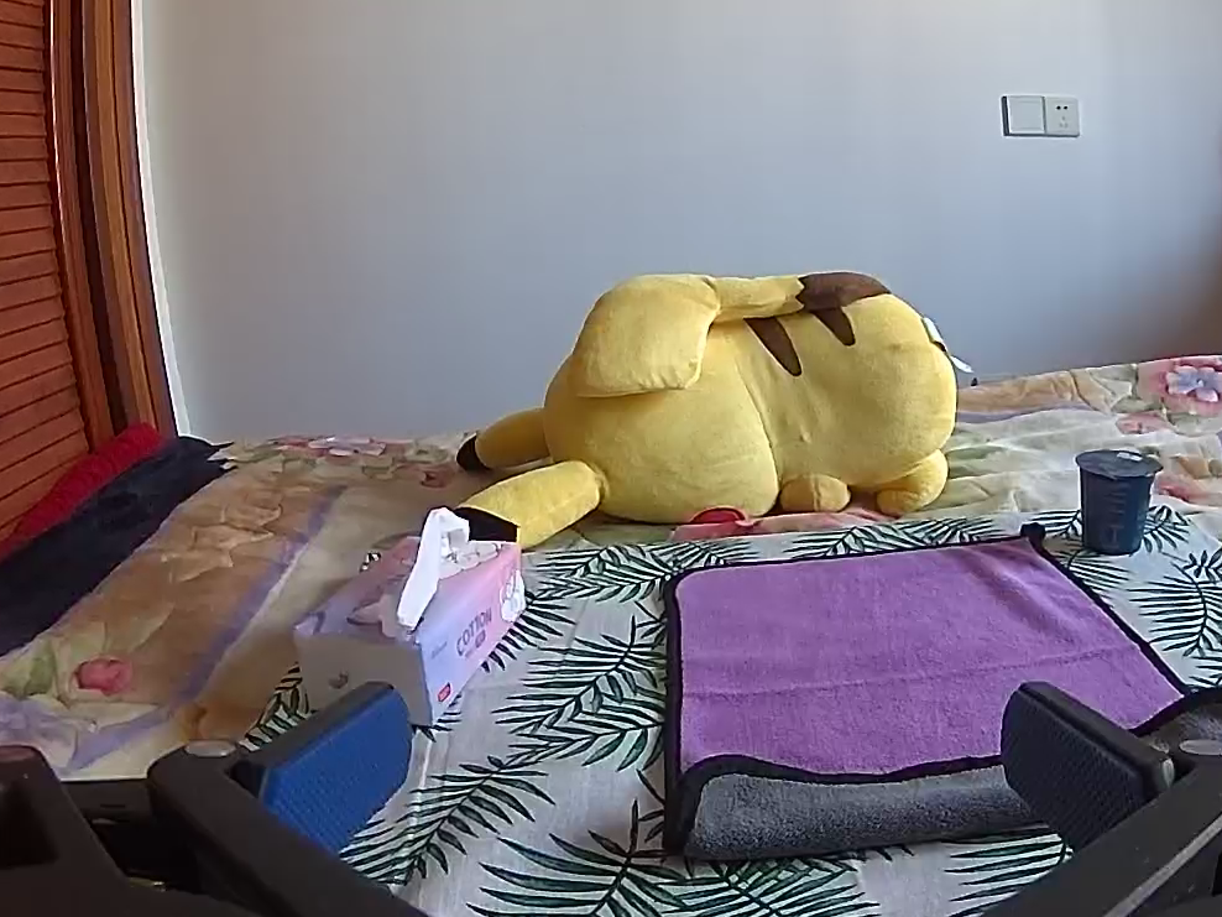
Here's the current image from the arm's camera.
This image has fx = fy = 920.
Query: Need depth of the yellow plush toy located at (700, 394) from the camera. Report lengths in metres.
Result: 0.794 metres
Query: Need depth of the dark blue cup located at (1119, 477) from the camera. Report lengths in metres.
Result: 0.628 metres
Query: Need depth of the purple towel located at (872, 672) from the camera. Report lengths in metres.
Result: 0.508 metres
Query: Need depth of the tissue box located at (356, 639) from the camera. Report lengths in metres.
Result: 0.469 metres
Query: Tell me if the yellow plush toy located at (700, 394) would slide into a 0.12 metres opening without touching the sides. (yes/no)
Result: no
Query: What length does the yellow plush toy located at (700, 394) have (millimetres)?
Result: 451 millimetres
